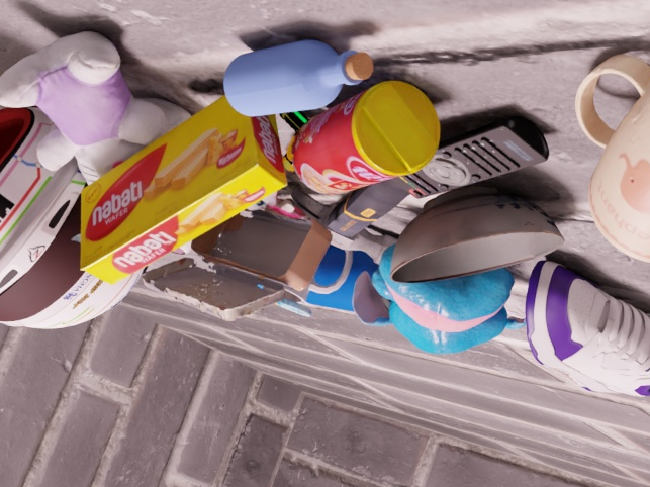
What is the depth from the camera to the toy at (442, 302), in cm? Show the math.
Edges: (378, 294), (514, 323)
Physical span across the view ≈ 14.4 cm
Span in pixels = √((514 - 378)² + (323 - 294)²) = 139 px
Focal length ≈ 930 px
Distance from the camera = focal length · physical span / span in pixels = 930 · 14.4 / 139 = 96.3 cm
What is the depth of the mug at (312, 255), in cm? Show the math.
Edges: (318, 221), (295, 297)
Physical span across the view ≈ 9.2 cm
Span in pixels = √((318 - 295)² + (297 - 221)²) = 79 px
Distance from the camera = focal length · physical span / span in pixels = 930 · 9.2 / 79 = 108.3 cm
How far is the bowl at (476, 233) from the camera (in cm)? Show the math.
Edges: (391, 265), (560, 232)
Physical span across the view ≈ 14.6 cm
Span in pixels = √((560 - 391)² + (265 - 232)²) = 172 px
Distance from the camera = focal length · physical span / span in pixels = 930 · 14.6 / 172 = 78.9 cm
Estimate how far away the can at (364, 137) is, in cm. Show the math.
Edges: (294, 173), (432, 104)
Physical span across the view ≈ 11.6 cm
Span in pixels = √((432 - 294)² + (173 - 104)²) = 154 px
Distance from the camera = focal length · physical span / span in pixels = 930 · 11.6 / 154 = 70.1 cm
